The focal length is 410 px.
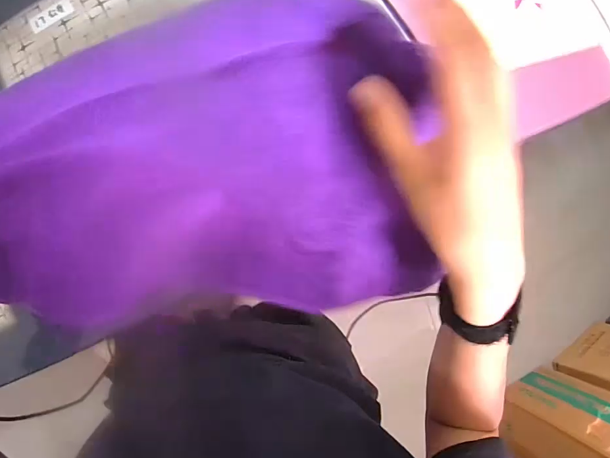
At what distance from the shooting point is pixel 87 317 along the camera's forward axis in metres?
0.269

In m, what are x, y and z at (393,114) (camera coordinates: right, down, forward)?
(0.053, -0.064, 0.221)

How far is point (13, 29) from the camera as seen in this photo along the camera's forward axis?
31.7 cm

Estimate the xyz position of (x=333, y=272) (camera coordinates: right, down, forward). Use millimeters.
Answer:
(23, 33, 318)

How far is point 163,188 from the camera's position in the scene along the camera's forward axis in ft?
0.797

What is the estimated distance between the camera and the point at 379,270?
12.99 inches

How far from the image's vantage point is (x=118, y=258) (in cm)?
25.4

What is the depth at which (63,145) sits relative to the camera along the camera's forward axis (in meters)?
0.207

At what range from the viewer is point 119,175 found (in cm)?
23.1

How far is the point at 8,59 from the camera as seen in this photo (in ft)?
1.029

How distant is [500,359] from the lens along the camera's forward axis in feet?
0.996
